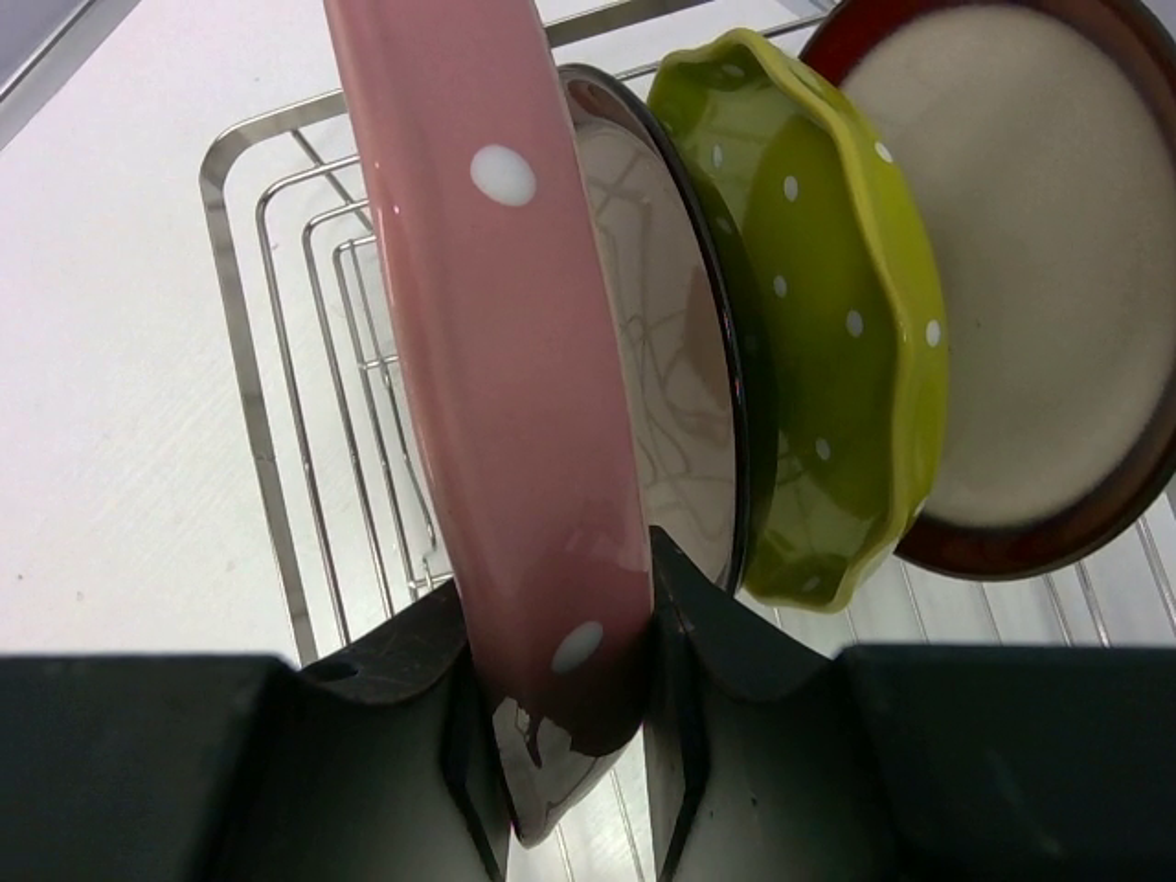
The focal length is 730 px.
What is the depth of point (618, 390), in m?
0.088
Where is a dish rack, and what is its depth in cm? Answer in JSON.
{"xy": [353, 531], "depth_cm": 36.9}
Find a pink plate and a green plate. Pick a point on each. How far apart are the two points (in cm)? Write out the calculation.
Pink plate: pixel (451, 83), depth ≈ 7.7 cm
Green plate: pixel (814, 221), depth ≈ 20.4 cm
Difference in the image plane ≈ 8.3 cm
Depth difference = 20.4 − 7.7 = 12.7 cm
Distance = √(difference in the image plane² + depth difference²) = √(8.3² + 12.7²) = 15.2 cm
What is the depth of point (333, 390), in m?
0.378
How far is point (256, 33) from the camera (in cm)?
40.4
